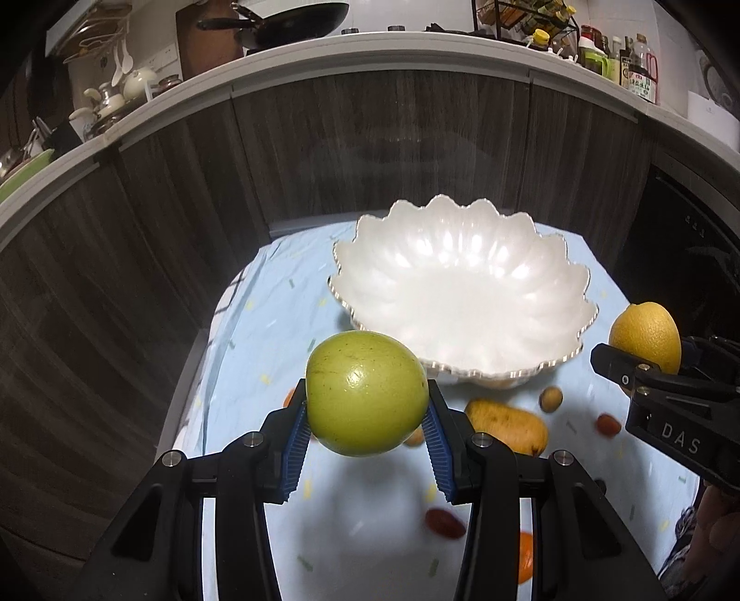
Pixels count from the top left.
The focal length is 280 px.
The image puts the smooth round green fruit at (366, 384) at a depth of 8 cm.
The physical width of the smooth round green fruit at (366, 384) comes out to 4 cm.
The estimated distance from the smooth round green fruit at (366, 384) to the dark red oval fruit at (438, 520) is 15 cm.
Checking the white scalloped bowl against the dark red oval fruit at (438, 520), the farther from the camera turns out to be the white scalloped bowl.
